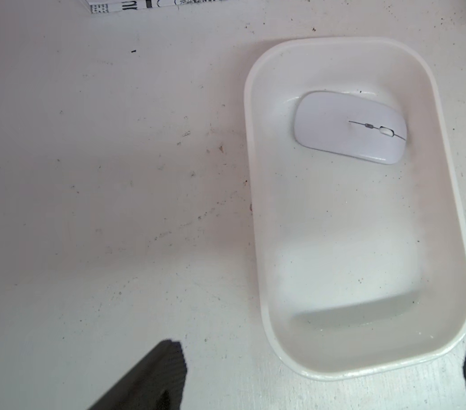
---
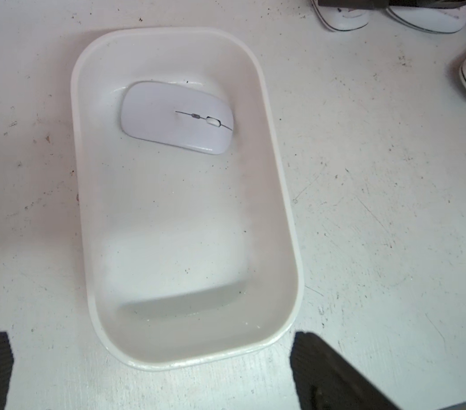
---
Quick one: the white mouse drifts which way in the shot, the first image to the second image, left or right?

left

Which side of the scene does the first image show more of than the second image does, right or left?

left

